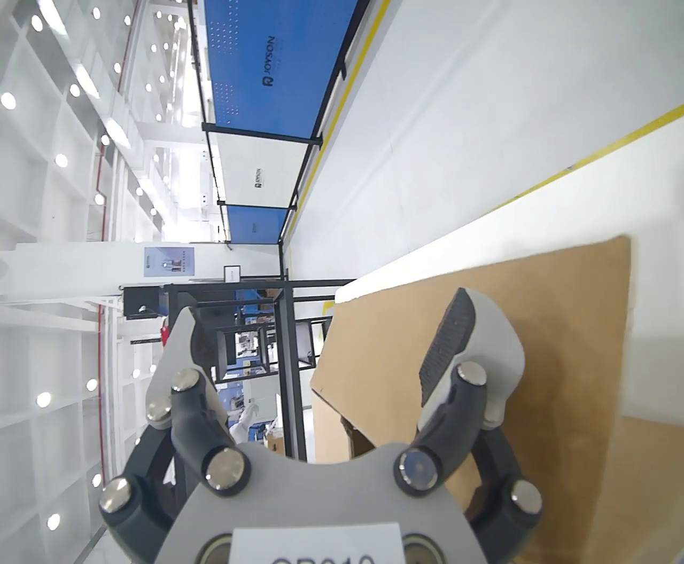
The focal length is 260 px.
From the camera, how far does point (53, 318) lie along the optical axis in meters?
3.690

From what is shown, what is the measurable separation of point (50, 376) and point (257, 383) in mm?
3337

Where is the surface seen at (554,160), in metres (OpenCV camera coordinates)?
(0.674, -0.368, 0.717)

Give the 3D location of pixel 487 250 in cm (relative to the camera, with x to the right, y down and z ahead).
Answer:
(15.7, -3.1, 25.4)

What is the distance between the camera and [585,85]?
0.612m

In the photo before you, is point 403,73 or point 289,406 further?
point 403,73

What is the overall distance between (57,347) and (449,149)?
561.4 cm

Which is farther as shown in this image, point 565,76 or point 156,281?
point 156,281

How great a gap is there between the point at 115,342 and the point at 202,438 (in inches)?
226.21

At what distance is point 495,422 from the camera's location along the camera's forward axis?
0.242 ft

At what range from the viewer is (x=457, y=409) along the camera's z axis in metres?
0.065

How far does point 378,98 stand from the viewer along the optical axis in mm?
1681

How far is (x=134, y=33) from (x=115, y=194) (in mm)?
3045

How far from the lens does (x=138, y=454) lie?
70 mm

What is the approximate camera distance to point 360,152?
193.6 centimetres

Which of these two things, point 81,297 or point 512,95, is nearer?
point 512,95

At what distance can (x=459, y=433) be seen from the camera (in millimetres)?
61
